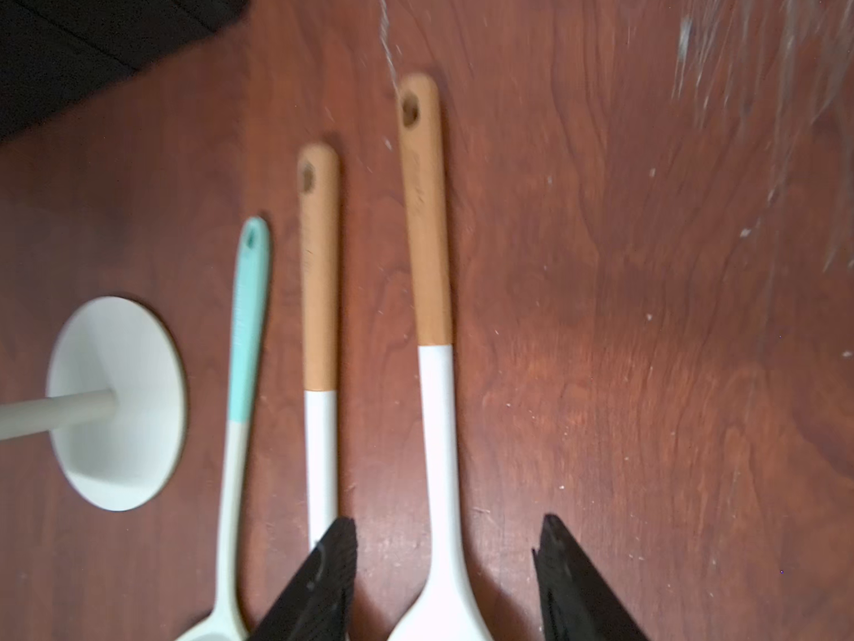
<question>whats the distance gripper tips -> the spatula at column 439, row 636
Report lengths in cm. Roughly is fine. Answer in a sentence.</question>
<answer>Measured from the fingertips, the spatula at column 439, row 636 is 12cm away.</answer>
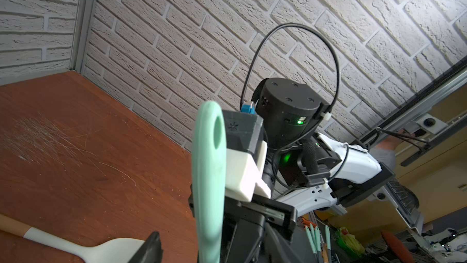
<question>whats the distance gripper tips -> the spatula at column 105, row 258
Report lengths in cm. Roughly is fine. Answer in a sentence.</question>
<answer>Measured from the fingertips, the spatula at column 105, row 258 is 37cm away.</answer>
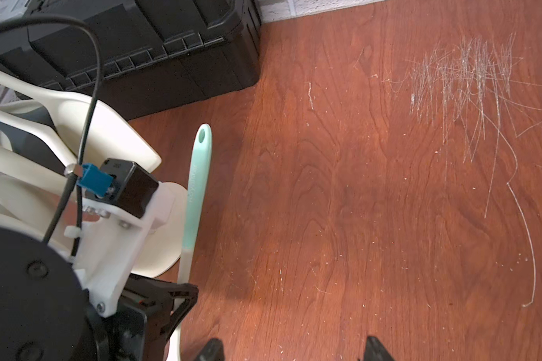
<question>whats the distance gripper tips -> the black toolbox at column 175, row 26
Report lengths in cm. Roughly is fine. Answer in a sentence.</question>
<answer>Measured from the fingertips, the black toolbox at column 175, row 26 is 40cm away.</answer>
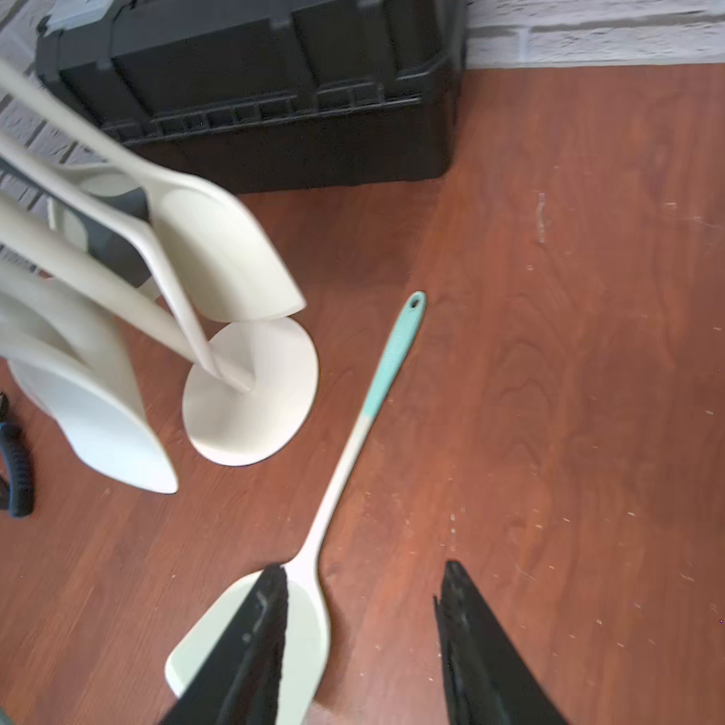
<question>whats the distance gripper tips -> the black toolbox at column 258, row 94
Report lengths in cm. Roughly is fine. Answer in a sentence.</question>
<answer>Measured from the fingertips, the black toolbox at column 258, row 94 is 38cm away.</answer>
